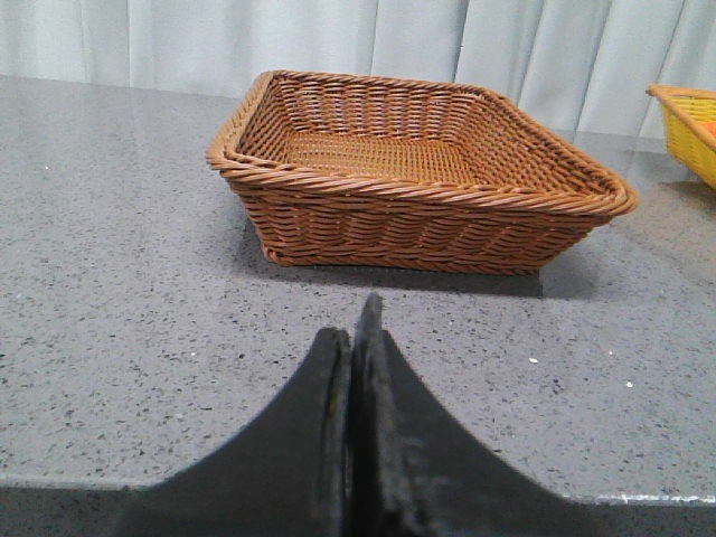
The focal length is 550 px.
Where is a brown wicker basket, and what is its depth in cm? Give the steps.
Position in the image: (414, 214)
Endpoints: (209, 165), (626, 182)
Span in the image = √((626 − 209)² + (182 − 165)²) = 417 px
Actual span ≈ 23.7 cm
Depth = focal length × actual span / span in the image = 550 × 23.7 / 417 = 31.3 cm
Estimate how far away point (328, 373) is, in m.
0.098
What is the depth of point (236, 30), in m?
0.712
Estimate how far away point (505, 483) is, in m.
0.066
